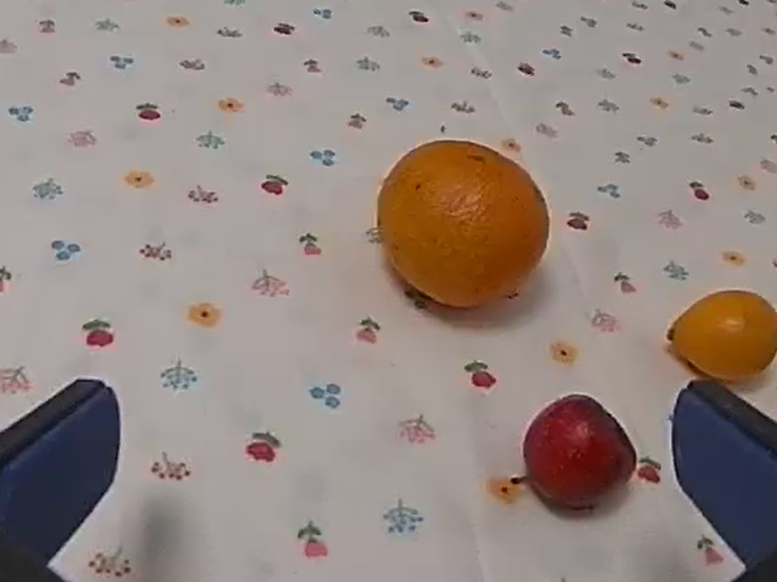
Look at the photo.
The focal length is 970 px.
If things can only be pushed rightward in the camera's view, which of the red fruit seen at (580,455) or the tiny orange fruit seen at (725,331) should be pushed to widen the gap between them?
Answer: The tiny orange fruit
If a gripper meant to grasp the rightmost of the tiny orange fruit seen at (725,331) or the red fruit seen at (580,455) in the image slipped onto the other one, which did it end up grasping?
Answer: The red fruit
